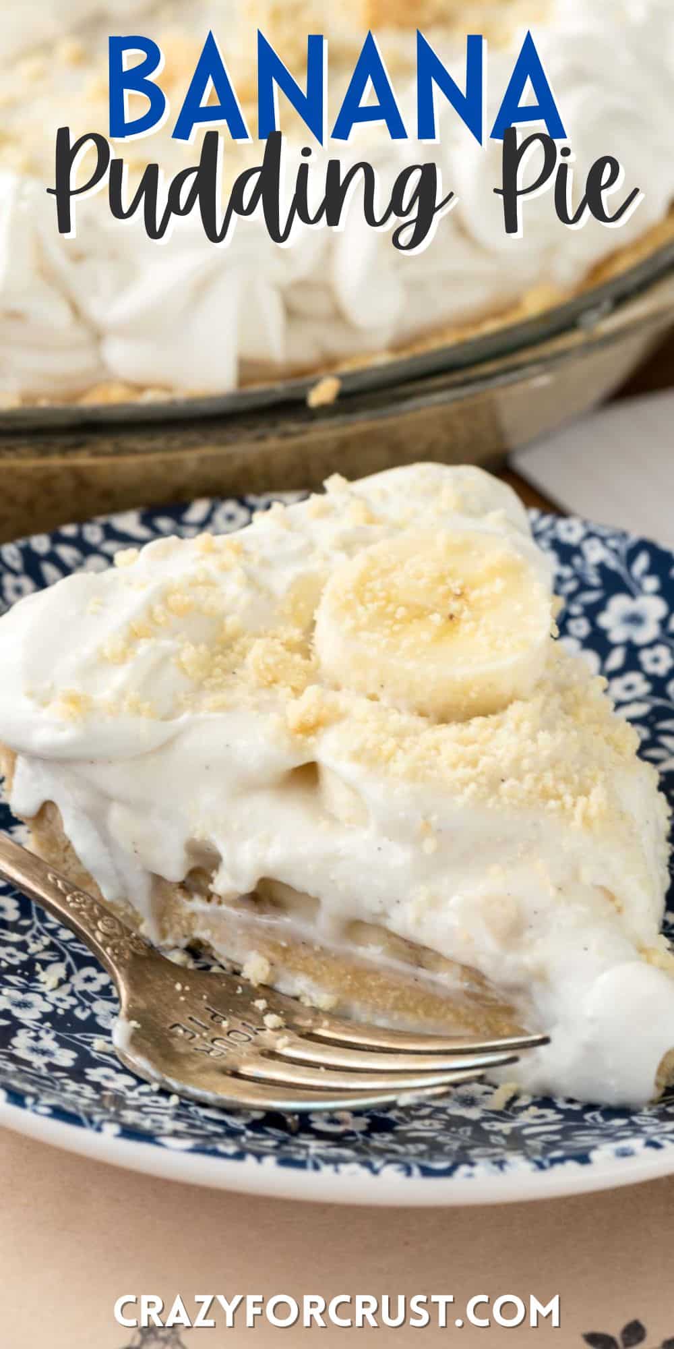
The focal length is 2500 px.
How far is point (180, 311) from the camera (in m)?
0.421
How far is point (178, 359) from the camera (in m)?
0.423
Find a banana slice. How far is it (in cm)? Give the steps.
Position in the image: (437, 623)
Opposite edges: (315, 628), (550, 618)
Apparent span = √((550 − 315)² + (628 − 618)²) = 235 px
Physical span ≈ 3.1 cm
Distance = focal length × physical span / apparent span = 2500 × 3.1 / 235 = 33.0 cm
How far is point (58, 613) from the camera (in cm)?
33.2
